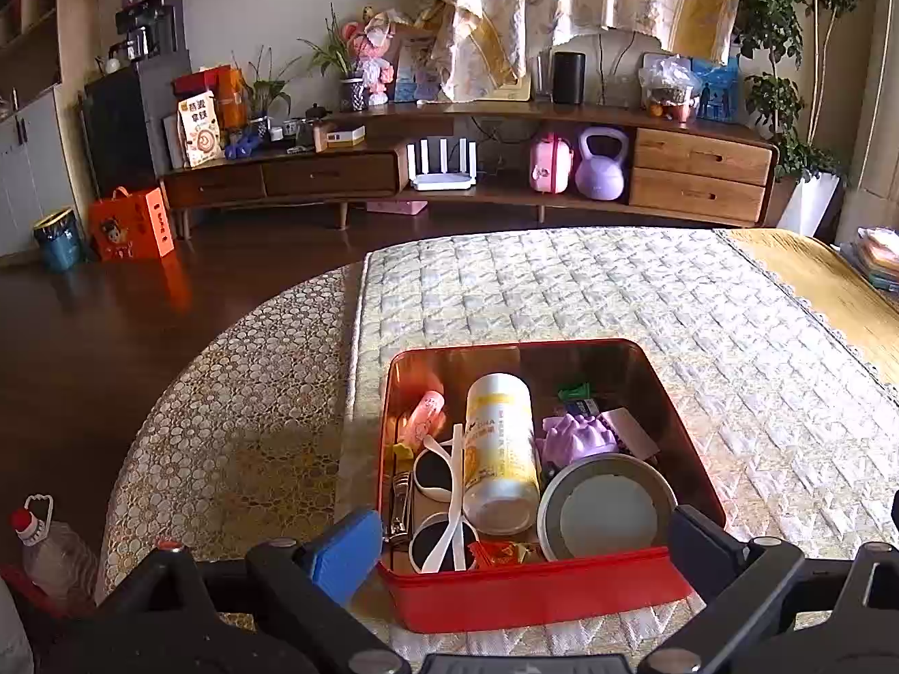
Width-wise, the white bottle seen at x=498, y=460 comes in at 4.1cm.
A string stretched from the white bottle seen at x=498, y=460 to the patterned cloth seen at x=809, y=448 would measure 26.3cm.
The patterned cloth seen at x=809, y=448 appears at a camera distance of 37.3cm.
